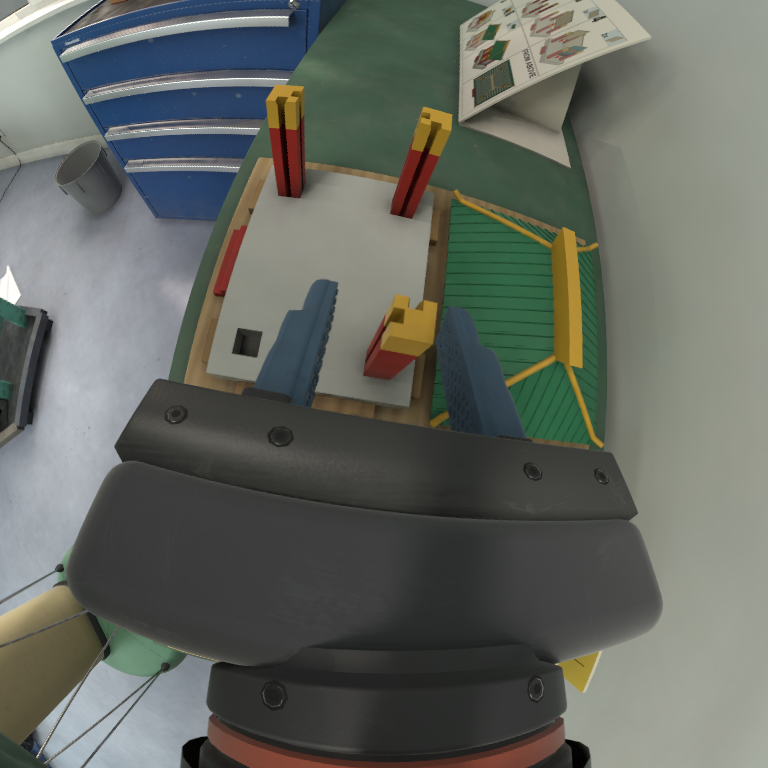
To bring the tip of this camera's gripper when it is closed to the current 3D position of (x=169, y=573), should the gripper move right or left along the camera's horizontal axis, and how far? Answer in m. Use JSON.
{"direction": "left", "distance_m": 0.031}

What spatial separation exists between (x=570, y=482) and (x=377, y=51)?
0.683 meters

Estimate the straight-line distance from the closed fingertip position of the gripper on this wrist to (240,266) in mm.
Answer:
195

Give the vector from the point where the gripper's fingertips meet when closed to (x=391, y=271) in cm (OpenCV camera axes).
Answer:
(0.4, -6.9, 15.0)

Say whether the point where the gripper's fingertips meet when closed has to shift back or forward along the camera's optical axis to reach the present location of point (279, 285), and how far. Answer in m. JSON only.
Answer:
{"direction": "forward", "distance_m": 0.132}

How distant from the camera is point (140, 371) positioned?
3.313 ft

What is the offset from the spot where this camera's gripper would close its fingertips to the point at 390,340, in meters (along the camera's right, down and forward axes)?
(0.001, 0.009, 0.026)

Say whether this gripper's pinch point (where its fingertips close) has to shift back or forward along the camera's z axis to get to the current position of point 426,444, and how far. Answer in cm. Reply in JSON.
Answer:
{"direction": "back", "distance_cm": 8.3}

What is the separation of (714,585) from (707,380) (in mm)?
193

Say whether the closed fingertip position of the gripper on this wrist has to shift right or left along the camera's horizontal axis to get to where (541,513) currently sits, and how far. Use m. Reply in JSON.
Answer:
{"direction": "right", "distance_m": 0.028}

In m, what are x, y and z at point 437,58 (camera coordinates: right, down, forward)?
(0.095, -0.578, 0.426)

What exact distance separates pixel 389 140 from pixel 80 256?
4.749 feet

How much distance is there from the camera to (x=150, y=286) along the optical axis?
1053mm

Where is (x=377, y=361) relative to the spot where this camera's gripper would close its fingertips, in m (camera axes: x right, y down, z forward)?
(-0.007, 0.017, 0.075)

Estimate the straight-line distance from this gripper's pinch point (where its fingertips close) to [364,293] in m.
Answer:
0.152

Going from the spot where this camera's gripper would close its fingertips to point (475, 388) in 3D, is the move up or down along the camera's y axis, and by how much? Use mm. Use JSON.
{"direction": "down", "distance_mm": 32}

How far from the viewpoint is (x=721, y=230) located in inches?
8.31

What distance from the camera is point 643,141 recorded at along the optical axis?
30.6 cm

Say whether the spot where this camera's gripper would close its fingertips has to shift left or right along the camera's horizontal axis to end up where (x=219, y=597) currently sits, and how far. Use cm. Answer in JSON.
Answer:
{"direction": "left", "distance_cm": 2.4}

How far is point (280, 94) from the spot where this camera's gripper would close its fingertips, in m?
0.192
